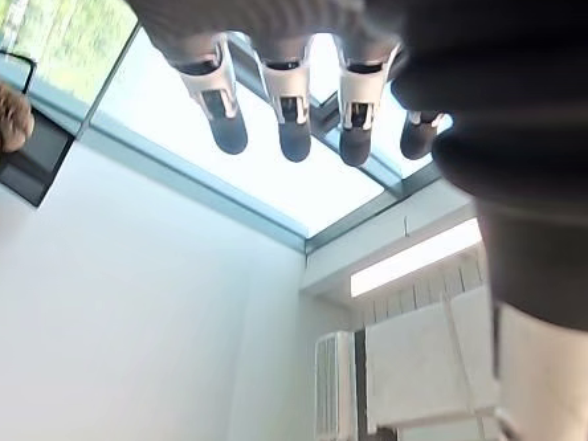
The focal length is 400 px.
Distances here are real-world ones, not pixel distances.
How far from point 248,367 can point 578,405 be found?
6.266 ft

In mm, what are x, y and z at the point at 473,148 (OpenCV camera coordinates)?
(35, -14, 74)

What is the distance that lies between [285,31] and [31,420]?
1.766 metres

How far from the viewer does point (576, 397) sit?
4.03 inches

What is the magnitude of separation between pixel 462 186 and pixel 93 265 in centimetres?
191.4

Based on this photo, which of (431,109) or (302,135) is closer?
(431,109)

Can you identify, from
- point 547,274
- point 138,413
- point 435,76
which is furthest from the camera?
point 138,413

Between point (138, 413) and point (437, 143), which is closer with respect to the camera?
point (437, 143)

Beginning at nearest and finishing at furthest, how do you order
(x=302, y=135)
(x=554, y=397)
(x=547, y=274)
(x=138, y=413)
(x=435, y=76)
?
(x=435, y=76)
(x=547, y=274)
(x=554, y=397)
(x=302, y=135)
(x=138, y=413)

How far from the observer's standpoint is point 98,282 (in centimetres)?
176.5

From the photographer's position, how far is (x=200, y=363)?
1.800m

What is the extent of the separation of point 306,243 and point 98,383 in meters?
1.225

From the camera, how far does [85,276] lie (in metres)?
1.754

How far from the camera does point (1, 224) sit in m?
1.692

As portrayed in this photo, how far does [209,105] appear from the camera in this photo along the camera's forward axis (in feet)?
0.500

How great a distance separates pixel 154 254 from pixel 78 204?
1.220ft

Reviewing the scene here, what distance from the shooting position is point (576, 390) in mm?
101

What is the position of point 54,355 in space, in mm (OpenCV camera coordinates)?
(-838, 478, 1585)

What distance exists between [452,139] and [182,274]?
1961 mm

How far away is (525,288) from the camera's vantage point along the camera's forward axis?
0.089m

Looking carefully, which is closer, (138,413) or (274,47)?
(274,47)

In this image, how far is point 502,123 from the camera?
0.066m

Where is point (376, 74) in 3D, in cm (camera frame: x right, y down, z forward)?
(2.9, -5.1, 13.7)
